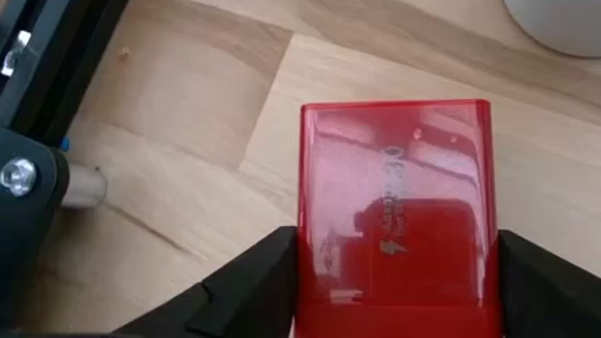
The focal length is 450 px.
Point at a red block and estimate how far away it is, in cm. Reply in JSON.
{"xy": [396, 215], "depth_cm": 9.9}
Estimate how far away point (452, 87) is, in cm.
13.2
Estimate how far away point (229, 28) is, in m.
0.143
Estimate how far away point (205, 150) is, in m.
0.137
